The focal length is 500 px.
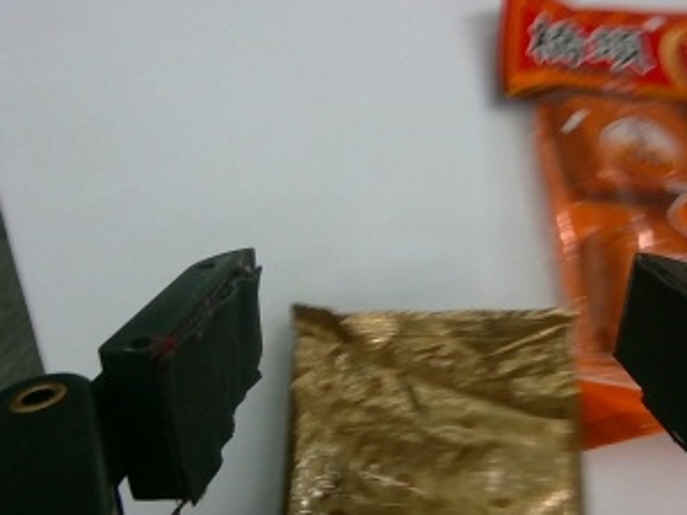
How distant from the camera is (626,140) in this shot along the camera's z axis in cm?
20.7

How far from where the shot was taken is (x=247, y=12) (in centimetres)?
28.9

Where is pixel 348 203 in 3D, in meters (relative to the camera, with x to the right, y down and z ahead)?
(0.003, -0.023, 0.214)

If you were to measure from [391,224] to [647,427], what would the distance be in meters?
0.118

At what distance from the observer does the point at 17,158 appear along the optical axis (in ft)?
0.742

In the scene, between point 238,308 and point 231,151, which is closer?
point 238,308

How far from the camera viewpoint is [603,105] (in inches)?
8.80

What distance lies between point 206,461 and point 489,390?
0.313 feet

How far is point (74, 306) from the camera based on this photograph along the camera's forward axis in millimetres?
187

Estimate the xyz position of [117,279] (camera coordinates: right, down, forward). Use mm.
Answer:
(-83, 8, 193)

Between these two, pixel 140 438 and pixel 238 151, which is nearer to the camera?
pixel 140 438

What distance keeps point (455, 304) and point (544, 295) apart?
0.121ft

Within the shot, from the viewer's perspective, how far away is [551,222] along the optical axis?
0.676 feet

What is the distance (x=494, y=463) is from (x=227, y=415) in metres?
0.084

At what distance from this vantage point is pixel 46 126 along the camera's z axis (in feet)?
0.775

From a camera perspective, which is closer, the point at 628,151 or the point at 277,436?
the point at 277,436

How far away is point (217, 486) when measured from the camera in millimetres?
153

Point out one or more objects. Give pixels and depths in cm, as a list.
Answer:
- gold packet (437,427): 13.9 cm
